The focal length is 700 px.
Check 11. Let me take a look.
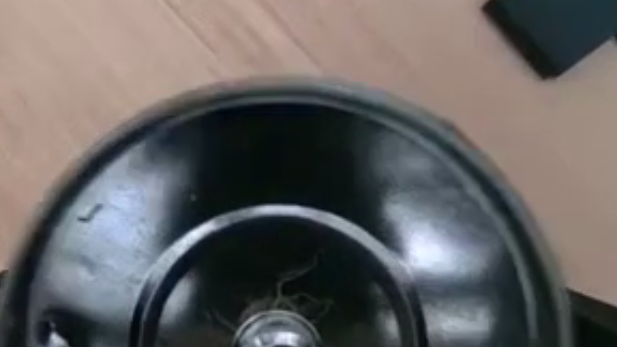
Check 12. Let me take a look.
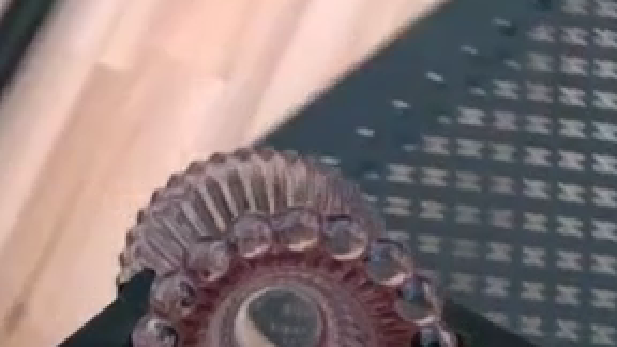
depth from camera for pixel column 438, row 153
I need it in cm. 24.1 centimetres, roughly.
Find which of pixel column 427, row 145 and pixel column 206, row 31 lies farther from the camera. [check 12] Pixel column 206, row 31 sits farther back.
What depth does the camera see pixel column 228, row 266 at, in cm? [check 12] Around 8.1 centimetres.
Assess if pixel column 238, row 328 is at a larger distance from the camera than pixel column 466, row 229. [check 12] no
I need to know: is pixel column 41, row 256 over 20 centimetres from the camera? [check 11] no
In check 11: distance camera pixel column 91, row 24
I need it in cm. It's 17.4 centimetres away.
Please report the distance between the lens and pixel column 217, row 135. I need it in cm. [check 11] Maybe 9.0 centimetres.
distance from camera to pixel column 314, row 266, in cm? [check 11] Estimated at 9.1 centimetres.
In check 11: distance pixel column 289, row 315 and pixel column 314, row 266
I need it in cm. The distance is about 0.7 centimetres.
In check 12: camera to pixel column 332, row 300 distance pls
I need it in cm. I'd estimate 8.5 centimetres.
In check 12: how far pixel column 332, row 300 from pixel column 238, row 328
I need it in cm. Best guess: 1.2 centimetres.
